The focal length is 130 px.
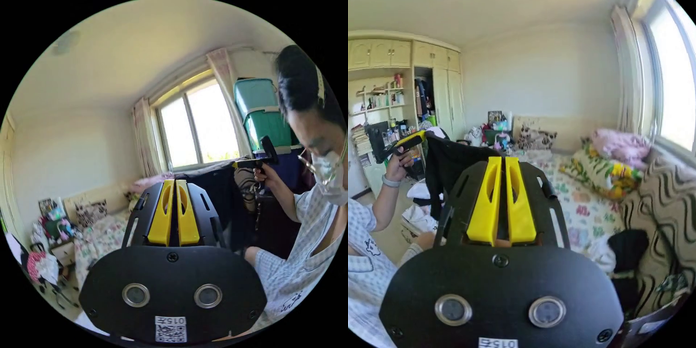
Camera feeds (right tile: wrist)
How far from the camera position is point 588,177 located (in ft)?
4.523

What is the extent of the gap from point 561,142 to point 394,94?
3.282 metres

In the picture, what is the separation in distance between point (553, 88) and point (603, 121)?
1048 millimetres

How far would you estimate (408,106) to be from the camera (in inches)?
62.99

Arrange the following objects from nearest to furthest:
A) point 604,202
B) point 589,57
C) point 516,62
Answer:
point 604,202 < point 589,57 < point 516,62

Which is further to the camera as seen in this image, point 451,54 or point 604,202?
point 451,54

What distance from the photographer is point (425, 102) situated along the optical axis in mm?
1782

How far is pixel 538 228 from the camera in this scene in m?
0.067

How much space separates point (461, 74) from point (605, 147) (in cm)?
320.1

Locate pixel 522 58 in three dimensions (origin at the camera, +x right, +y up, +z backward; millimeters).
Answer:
(95, 2149, -1849)

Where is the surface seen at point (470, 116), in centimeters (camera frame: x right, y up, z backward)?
(-120.0, 134.0, -269.2)

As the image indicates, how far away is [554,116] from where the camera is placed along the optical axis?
218.2 centimetres

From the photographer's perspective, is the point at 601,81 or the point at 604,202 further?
the point at 601,81

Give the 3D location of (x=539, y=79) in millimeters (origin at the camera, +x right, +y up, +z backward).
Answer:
(372, 1686, -1975)

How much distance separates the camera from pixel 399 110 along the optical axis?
1.621 metres

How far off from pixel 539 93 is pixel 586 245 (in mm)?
2346

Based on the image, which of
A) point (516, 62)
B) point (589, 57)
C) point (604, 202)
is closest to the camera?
point (604, 202)

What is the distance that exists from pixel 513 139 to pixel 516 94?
0.895 meters

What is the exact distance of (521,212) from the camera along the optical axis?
0.240 ft

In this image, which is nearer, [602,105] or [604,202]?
[604,202]

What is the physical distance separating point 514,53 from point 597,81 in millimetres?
1623

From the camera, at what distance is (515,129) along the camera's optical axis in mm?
2390

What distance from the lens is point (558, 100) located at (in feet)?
6.738
